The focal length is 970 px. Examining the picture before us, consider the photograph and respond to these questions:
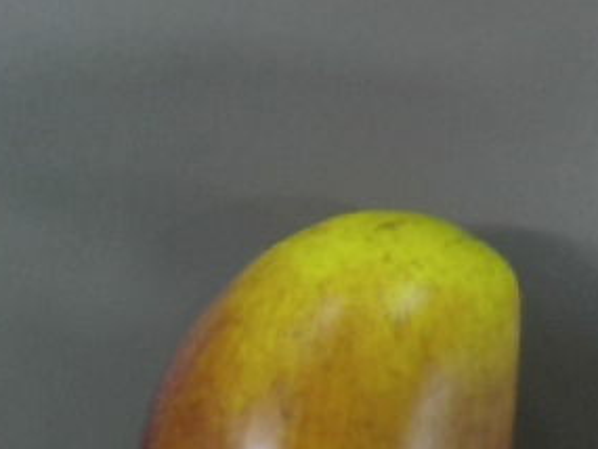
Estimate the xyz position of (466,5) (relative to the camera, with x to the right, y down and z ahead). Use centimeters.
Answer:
(3.1, -4.0, 18.9)

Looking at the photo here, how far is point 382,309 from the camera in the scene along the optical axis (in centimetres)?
14.6

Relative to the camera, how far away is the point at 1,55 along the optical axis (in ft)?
0.637

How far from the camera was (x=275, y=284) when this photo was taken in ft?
0.504

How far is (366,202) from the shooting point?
0.191 m

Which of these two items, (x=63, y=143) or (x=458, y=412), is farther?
(x=63, y=143)

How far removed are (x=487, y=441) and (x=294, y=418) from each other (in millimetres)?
32

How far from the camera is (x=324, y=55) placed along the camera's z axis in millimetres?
191

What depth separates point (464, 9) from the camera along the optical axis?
18.9 cm

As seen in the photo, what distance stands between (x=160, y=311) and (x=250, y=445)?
0.058 meters

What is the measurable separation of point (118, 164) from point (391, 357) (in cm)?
7.7

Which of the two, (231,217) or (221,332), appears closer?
(221,332)

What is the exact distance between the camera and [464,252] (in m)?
0.155

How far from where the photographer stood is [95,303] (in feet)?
0.640

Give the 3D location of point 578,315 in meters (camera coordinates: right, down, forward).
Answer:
(0.053, 0.018, 0.190)

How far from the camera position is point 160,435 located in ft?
0.504

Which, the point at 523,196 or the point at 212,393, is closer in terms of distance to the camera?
the point at 212,393

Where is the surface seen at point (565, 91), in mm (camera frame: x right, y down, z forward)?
(49, -24, 189)

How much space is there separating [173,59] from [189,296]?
0.046 meters

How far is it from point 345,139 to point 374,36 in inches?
0.77

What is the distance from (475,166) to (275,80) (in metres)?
0.041
